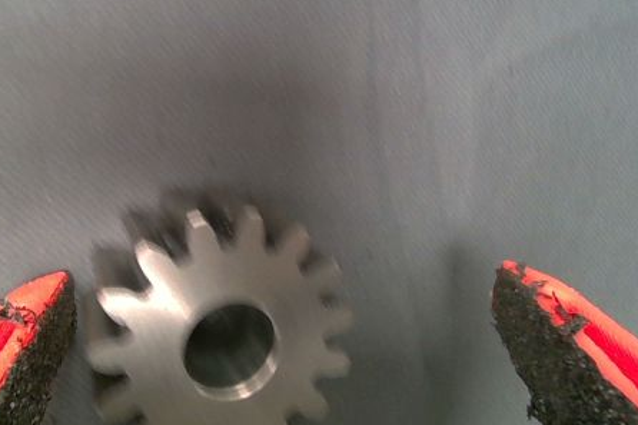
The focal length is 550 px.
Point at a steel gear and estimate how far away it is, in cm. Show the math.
Position in the image: (186, 296)
Endpoints: (86, 339), (326, 339)
Size in pixels = 326 - 86 = 240 px
Real size ≈ 4.2 cm
Distance from the camera = focal length * real size / size in pixels = 550 * 4.2 / 240 = 9.6 cm
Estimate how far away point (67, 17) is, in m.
0.097
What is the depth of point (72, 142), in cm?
9.9
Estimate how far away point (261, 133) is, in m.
0.109
